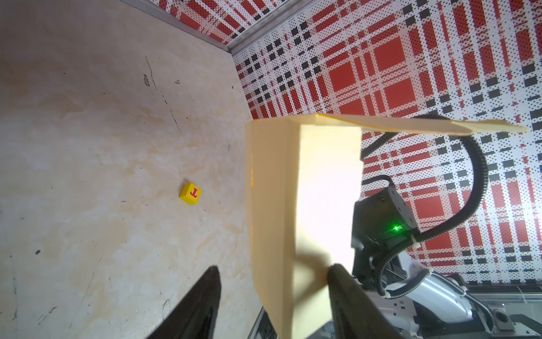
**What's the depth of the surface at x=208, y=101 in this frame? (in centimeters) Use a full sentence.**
The surface at x=208, y=101 sits 51.5 centimeters from the camera.

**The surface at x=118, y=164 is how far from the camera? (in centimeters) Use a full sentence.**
The camera is separated from the surface at x=118, y=164 by 29.3 centimeters.

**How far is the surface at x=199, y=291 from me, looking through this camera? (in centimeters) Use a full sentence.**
The estimated depth of the surface at x=199, y=291 from the camera is 7.4 centimeters.

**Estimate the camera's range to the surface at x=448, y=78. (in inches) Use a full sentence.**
Looking through the camera, the surface at x=448, y=78 is about 21.2 inches away.

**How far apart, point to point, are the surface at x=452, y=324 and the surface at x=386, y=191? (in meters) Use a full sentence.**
The distance separating the surface at x=452, y=324 and the surface at x=386, y=191 is roughly 0.323 meters.

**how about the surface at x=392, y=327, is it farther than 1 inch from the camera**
Yes

